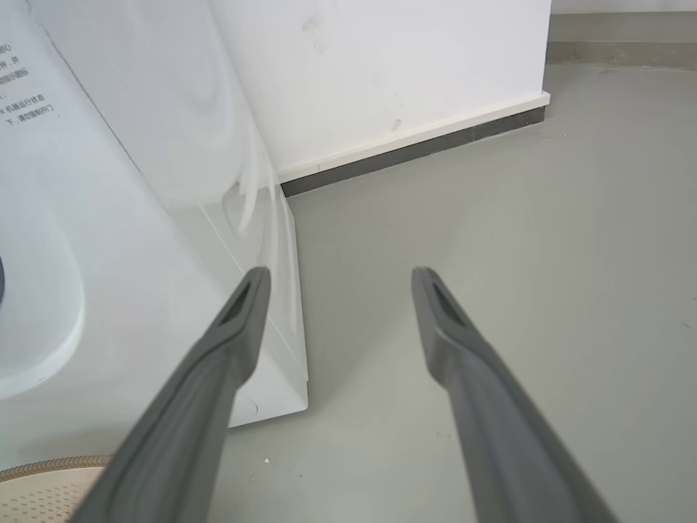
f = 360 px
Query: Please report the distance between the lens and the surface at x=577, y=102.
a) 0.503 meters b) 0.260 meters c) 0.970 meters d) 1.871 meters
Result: c)
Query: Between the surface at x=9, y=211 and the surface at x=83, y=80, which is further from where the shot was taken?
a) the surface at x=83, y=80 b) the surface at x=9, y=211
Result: b)
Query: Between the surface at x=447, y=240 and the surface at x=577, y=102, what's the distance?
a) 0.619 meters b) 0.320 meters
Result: a)
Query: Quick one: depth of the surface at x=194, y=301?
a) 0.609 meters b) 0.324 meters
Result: b)
